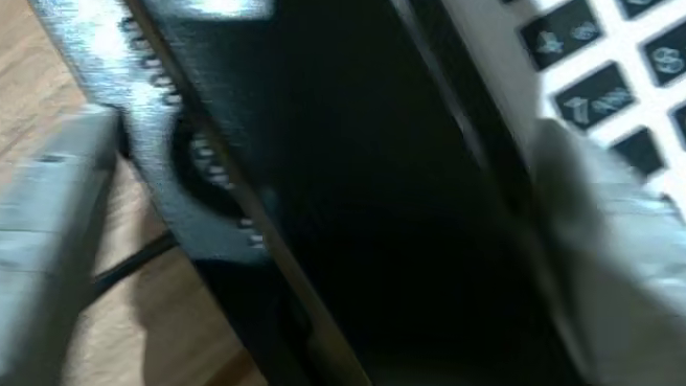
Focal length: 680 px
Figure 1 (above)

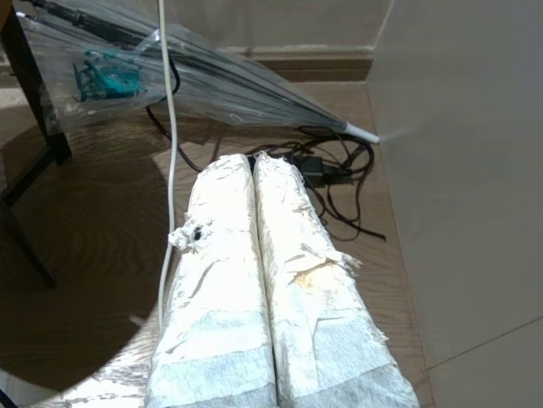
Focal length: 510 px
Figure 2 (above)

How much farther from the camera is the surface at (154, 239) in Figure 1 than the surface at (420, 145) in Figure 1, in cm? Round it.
7
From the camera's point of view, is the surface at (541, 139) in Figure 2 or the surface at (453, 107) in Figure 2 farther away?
surface at (453, 107) in Figure 2
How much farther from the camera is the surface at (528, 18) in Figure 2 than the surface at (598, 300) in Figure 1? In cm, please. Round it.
34
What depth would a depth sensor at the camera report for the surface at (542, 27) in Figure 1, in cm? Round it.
13
